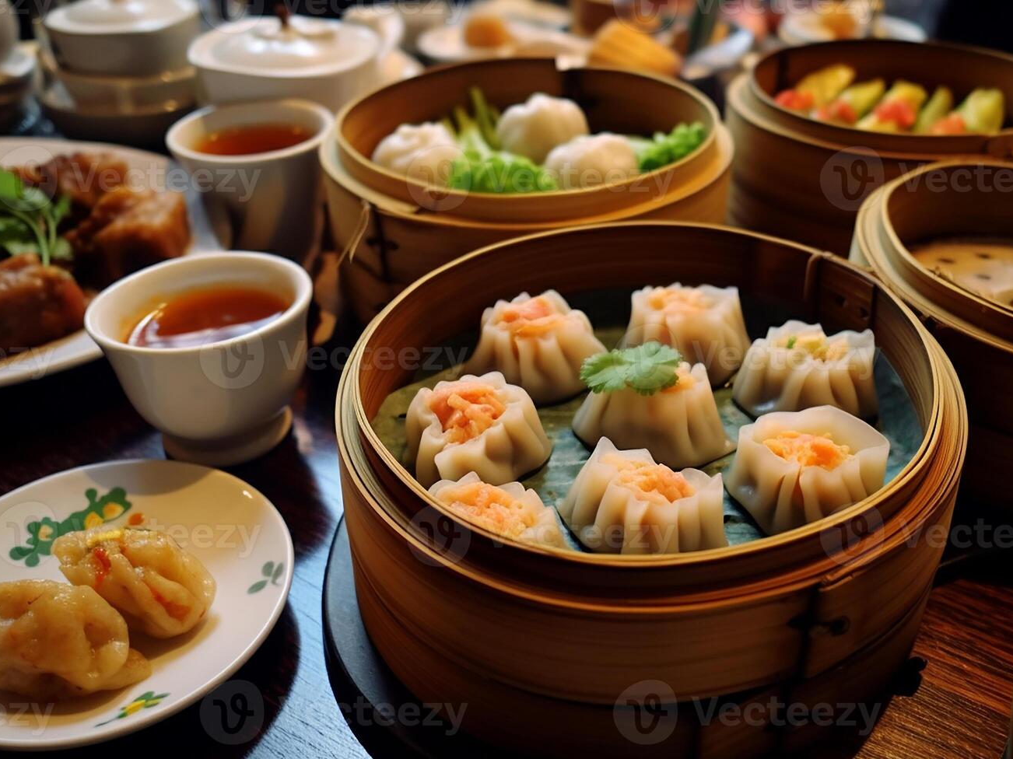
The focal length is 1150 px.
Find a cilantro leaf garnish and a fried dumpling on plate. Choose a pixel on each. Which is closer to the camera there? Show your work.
Cilantro leaf garnish: pixel (632, 369), depth: about 39.9 cm
Fried dumpling on plate: pixel (51, 639), depth: about 33.1 cm
Compare the depths: 33.1 < 39.9
Closer: fried dumpling on plate
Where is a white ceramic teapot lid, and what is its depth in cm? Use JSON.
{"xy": [285, 47], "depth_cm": 58.4}
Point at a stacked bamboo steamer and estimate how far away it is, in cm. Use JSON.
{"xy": [464, 219], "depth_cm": 45.6}
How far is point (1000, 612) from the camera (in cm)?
39.3
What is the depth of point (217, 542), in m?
0.393
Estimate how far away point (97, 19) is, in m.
0.612
